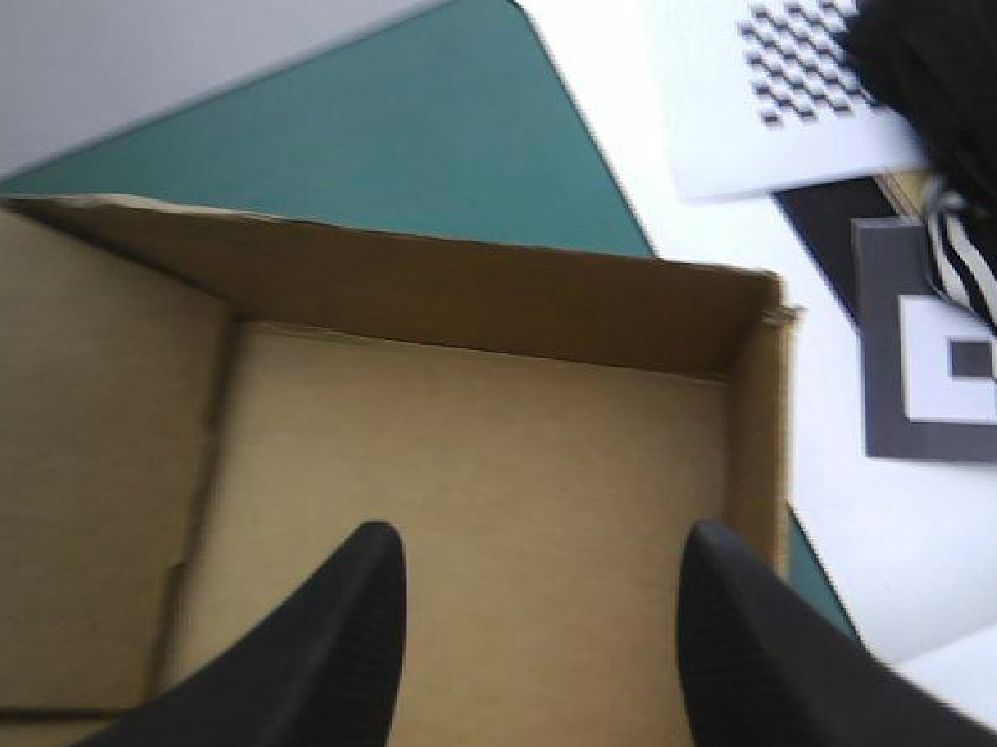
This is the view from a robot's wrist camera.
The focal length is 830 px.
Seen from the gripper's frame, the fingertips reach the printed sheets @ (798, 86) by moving 5.4 inches right, 2.2 inches up and 13.8 inches forward.
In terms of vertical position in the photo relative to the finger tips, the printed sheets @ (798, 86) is further up.
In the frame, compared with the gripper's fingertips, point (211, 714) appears lower.
